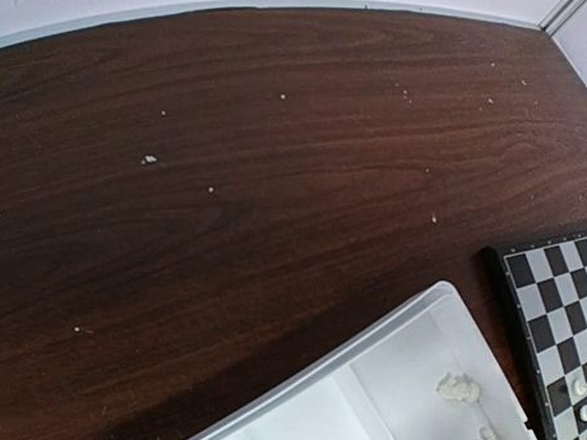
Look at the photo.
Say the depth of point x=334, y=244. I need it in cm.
Looking through the camera, point x=334, y=244 is about 33.9cm away.

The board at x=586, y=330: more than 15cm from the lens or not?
Yes

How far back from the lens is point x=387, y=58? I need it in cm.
The camera is separated from point x=387, y=58 by 46.4cm.

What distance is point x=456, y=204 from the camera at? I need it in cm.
Point x=456, y=204 sits 39.7cm from the camera.

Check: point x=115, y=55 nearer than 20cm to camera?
No

